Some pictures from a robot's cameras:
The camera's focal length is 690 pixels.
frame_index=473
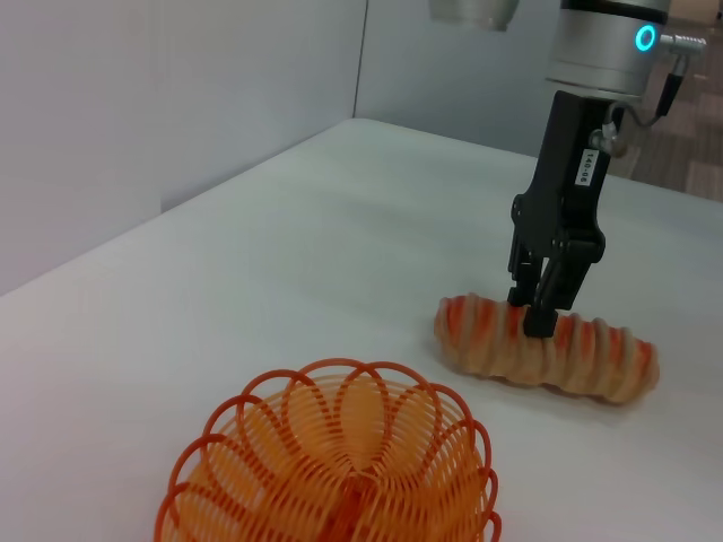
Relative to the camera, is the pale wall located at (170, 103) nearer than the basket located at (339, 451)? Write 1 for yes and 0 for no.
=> 0
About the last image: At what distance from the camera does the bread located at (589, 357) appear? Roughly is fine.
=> 16 inches
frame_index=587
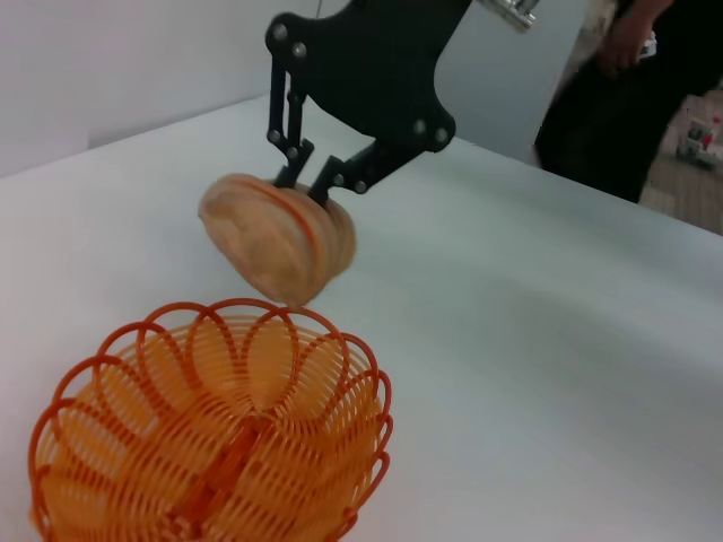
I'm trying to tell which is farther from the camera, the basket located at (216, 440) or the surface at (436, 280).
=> the surface at (436, 280)
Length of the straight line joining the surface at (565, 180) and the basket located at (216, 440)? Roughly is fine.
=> 24 inches
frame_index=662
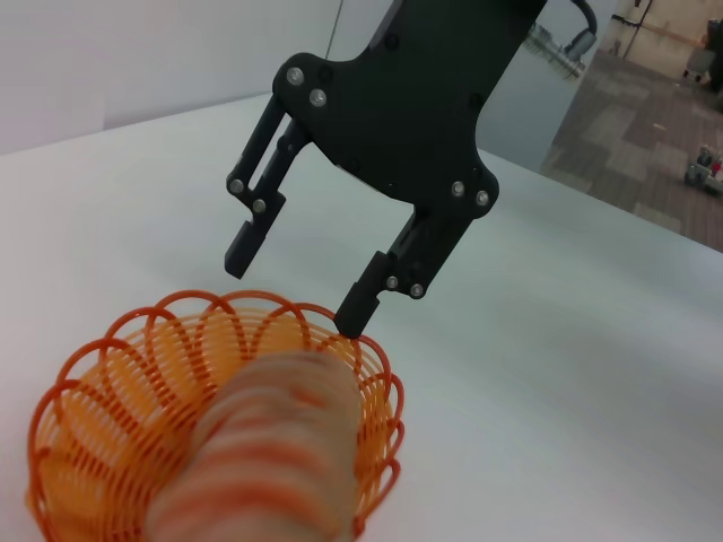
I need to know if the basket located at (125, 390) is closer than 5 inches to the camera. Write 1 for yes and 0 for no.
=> 0
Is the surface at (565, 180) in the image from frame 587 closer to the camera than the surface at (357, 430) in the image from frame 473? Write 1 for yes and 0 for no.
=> 0
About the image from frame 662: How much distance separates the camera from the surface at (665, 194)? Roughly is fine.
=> 123 inches
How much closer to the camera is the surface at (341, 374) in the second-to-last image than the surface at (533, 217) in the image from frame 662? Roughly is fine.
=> 13 inches
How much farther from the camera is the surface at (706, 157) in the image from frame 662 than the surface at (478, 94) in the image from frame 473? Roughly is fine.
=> 108 inches
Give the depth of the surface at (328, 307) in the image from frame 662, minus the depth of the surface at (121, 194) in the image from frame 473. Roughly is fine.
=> -4 inches
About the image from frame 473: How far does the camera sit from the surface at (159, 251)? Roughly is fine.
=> 21 inches
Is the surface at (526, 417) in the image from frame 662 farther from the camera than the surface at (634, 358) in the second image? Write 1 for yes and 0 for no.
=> 0
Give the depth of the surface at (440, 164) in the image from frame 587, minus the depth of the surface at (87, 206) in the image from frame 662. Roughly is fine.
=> 12 inches
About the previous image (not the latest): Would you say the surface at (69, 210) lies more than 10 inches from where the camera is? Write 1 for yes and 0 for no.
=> 1
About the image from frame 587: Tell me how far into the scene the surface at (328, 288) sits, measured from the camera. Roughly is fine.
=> 19 inches
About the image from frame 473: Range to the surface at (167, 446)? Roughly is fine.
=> 14 inches
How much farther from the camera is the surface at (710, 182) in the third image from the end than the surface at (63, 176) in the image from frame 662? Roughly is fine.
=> 84 inches
